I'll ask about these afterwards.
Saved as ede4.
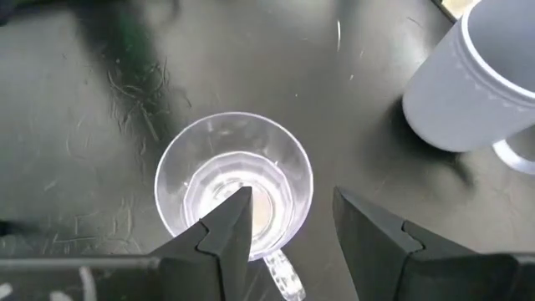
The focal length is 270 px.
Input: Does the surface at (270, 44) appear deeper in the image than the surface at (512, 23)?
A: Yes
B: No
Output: A
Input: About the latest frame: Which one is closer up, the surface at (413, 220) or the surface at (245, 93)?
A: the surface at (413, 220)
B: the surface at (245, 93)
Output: A
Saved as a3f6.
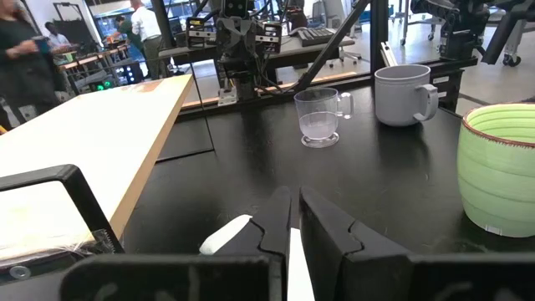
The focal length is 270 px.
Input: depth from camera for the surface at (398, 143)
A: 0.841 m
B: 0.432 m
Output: B
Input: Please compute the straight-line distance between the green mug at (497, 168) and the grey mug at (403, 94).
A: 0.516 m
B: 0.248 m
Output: B
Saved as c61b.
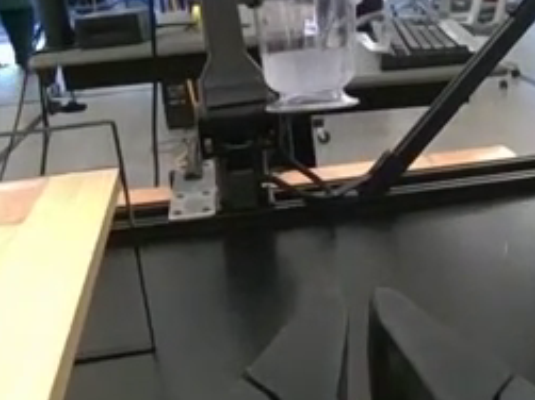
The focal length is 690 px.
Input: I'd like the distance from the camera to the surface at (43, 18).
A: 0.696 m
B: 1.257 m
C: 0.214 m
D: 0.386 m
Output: B
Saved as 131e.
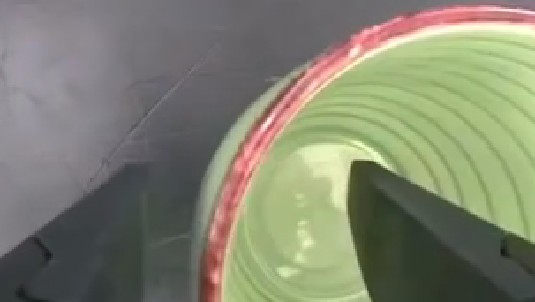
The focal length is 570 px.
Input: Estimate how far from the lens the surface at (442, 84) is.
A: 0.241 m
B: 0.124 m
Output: B
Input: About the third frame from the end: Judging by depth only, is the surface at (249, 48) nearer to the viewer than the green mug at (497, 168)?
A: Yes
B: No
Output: B
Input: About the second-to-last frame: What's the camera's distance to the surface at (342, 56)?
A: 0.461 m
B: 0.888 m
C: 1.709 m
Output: A
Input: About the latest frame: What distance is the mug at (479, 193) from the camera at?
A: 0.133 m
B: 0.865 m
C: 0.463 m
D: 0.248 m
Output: A
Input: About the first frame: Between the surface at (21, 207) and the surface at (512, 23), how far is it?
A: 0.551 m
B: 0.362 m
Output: B
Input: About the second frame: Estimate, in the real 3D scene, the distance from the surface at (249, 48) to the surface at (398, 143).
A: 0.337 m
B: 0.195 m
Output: A
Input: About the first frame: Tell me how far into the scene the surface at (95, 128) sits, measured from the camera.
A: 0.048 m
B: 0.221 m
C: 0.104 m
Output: B
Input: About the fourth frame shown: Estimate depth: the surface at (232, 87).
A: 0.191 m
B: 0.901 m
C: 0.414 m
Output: A
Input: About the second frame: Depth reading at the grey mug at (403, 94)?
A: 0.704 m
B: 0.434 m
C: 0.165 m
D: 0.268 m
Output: B
